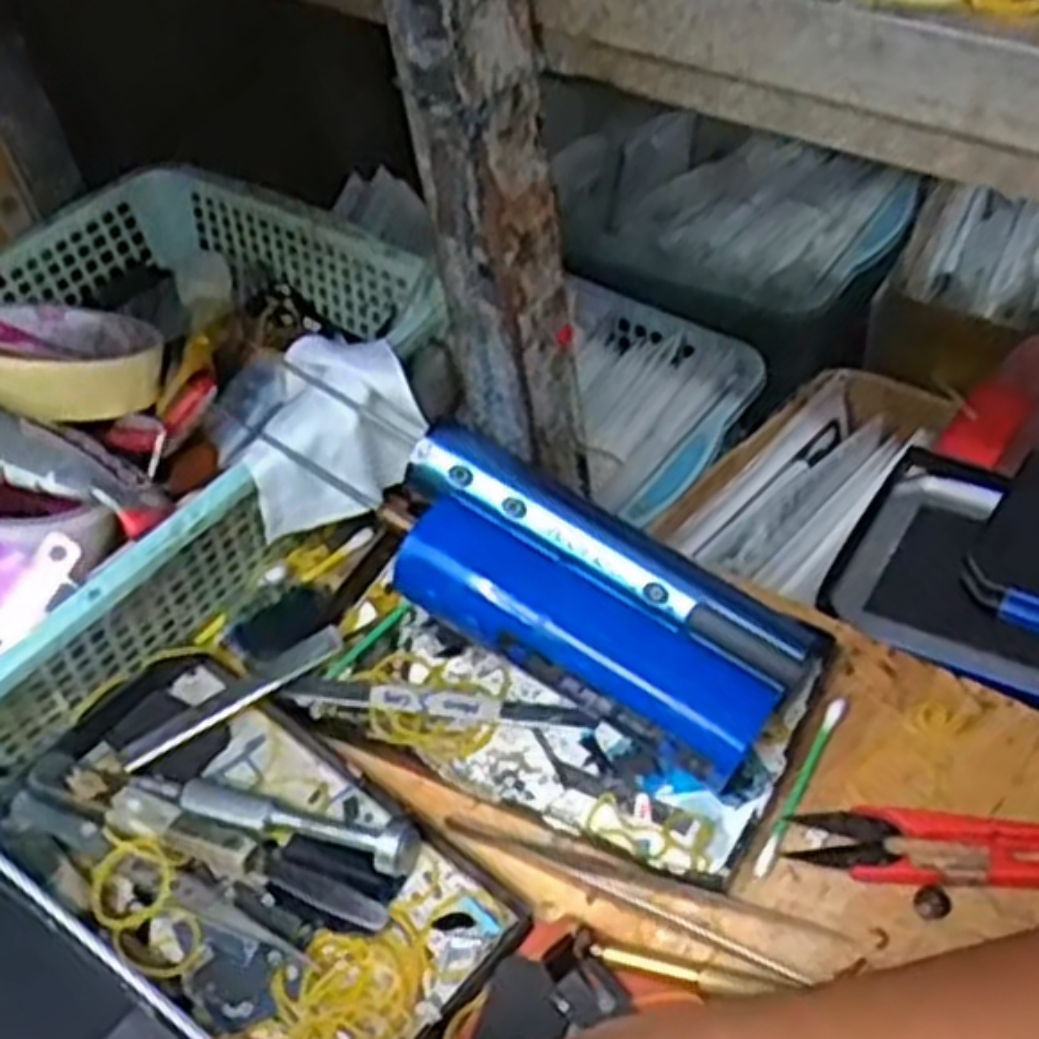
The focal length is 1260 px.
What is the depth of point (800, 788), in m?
0.421
